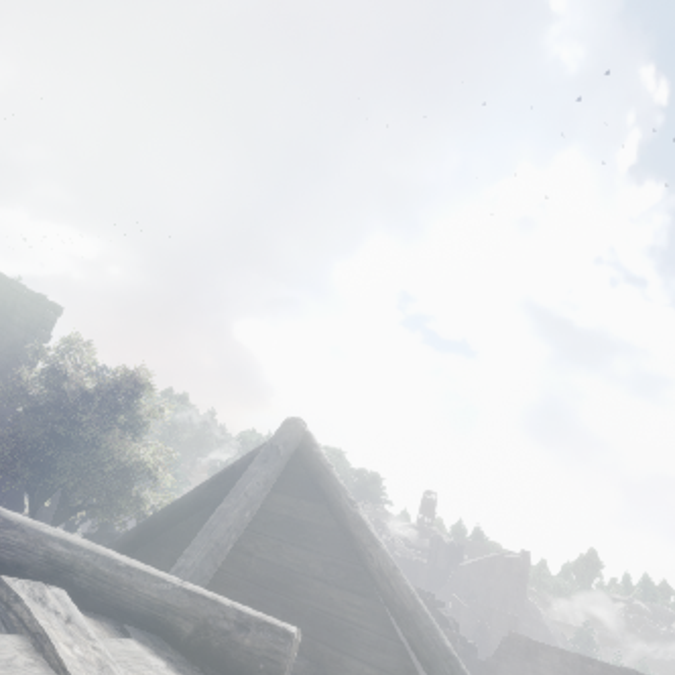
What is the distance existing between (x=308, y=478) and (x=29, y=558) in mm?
6754

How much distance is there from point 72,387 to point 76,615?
17.4 m

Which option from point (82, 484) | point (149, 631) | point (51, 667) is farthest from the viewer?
point (82, 484)

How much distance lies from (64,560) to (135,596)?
62 cm

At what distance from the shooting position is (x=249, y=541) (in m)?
11.6

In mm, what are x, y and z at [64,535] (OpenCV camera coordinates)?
(-2151, 1499, 5152)

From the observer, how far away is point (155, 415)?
70.1 feet

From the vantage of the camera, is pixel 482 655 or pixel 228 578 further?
pixel 482 655

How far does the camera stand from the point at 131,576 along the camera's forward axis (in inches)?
195

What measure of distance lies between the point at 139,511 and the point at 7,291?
10.8 meters

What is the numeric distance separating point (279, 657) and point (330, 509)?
605 cm

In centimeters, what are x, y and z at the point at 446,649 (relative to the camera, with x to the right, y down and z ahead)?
(119, 361, 880)

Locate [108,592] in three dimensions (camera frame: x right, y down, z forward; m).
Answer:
(-1.68, 1.78, 4.87)

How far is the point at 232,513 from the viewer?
9.13 meters

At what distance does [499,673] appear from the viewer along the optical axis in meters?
41.8

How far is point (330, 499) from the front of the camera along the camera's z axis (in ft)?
35.2

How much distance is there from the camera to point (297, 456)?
11702 millimetres

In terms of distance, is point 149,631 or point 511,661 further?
point 511,661

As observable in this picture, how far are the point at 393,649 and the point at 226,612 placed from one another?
5.04 metres

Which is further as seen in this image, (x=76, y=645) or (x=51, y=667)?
(x=76, y=645)

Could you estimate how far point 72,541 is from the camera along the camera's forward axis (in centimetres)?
509

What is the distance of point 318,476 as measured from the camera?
36.4 ft

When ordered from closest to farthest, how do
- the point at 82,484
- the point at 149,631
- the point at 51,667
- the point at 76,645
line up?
1. the point at 51,667
2. the point at 76,645
3. the point at 149,631
4. the point at 82,484
